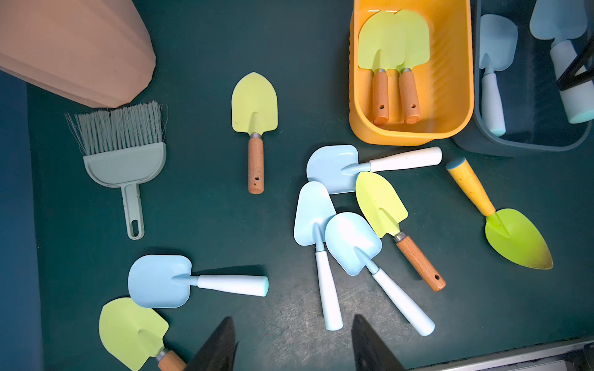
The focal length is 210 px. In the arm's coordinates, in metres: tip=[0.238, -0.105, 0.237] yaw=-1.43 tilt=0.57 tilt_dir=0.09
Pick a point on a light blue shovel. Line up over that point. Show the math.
Light blue shovel: pixel (353, 242)
Going straight down, the gripper lands at: (288, 247)
Error right in the picture ≈ 0.098 m
Error up in the picture ≈ 0.007 m
Picture right, in the arm's axes = (cos(yaw), sin(yaw)) = (cos(-1.43), sin(-1.43)) = (0.140, -0.990)
Picture up, in the arm's axes = (-sin(yaw), cos(yaw)) = (0.990, 0.140)
Move = error right * picture right + error up * picture up = 0.098 * (0.140, -0.990) + 0.007 * (0.990, 0.140) = (0.021, -0.096) m
Goal = tip + move = (0.238, -0.105) + (0.021, -0.096) = (0.259, -0.201) m
Length of the move = sqrt(0.021^2 + (-0.096)^2) = 0.098 m
Lined up before the move (within 0.02 m)? 0.098 >= 0.02, so no
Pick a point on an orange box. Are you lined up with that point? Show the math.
Orange box: pixel (444, 76)
Going straight down, the gripper lands at: (288, 247)
Error right in the picture ≈ 0.240 m
Error up in the picture ≈ 0.246 m
Picture right, in the arm's axes = (cos(yaw), sin(yaw)) = (cos(-1.43), sin(-1.43)) = (0.140, -0.990)
Picture up, in the arm's axes = (-sin(yaw), cos(yaw)) = (0.990, 0.140)
Move = error right * picture right + error up * picture up = 0.240 * (0.140, -0.990) + 0.246 * (0.990, 0.140) = (0.277, -0.203) m
Goal = tip + move = (0.238, -0.105) + (0.277, -0.203) = (0.515, -0.308) m
Length of the move = sqrt(0.277^2 + (-0.203)^2) = 0.343 m
Lined up (within 0.02 m)? 0.343 >= 0.02, so no
